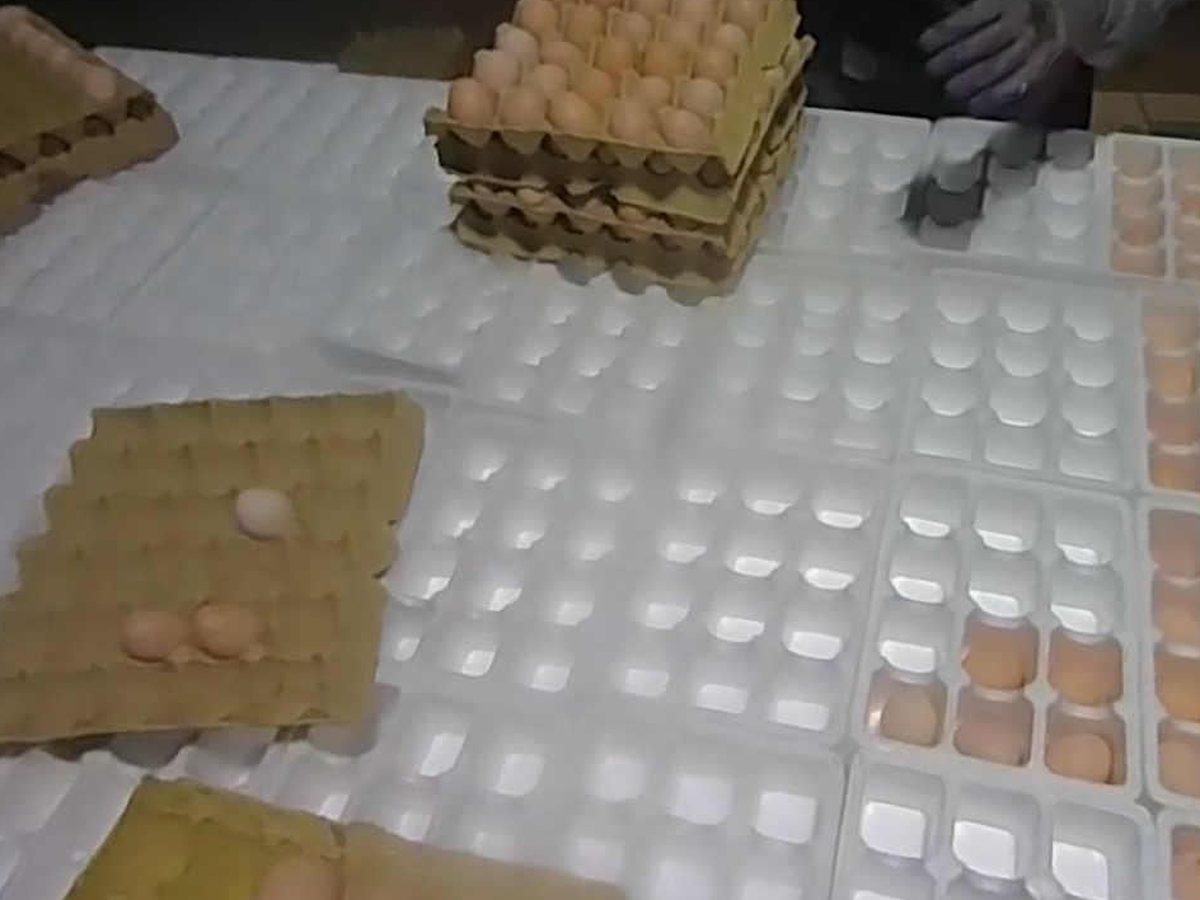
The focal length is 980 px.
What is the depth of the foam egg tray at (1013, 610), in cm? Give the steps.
Edge pixels: (992, 479), (994, 765)
True span ≈ 21.2 cm
Span in the image = √((994 − 992)² + (765 − 479)²) = 286 px
Depth = focal length × true span ÷ span in the image = 980 × 21.2 ÷ 286 = 72.6 cm
